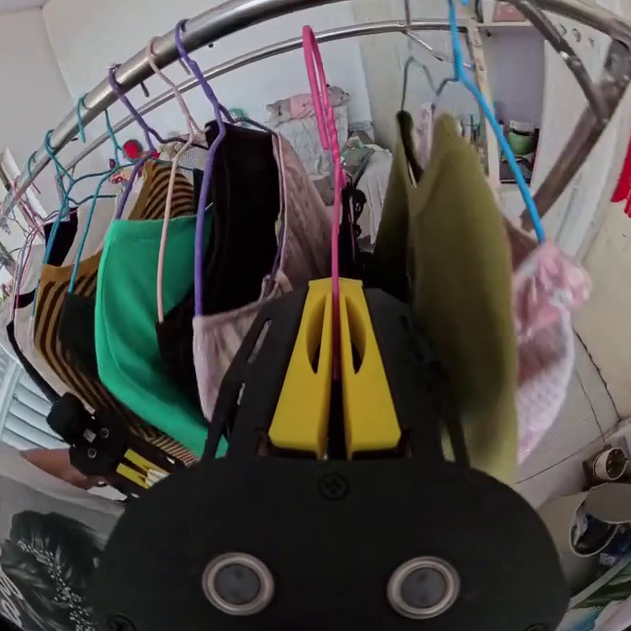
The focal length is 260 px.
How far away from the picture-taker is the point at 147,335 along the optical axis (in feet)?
0.548

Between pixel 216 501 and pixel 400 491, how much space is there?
0.038m

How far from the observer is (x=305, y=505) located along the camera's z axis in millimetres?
46

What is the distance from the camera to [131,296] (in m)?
0.158

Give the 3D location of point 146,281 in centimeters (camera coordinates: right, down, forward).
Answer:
(-12.7, -2.3, 17.1)

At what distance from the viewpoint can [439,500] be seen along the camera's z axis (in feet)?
0.144

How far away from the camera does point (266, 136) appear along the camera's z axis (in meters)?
0.260

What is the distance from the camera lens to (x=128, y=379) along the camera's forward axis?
0.145 m

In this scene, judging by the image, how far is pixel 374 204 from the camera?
1.218 metres

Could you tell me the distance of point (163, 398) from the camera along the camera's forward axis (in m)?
0.164

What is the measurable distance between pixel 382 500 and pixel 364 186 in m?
1.358

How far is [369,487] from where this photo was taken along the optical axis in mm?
48

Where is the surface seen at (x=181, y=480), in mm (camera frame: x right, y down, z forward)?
(-30, 38, 49)

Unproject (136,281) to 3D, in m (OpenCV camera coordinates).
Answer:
(-0.130, -0.022, 0.162)
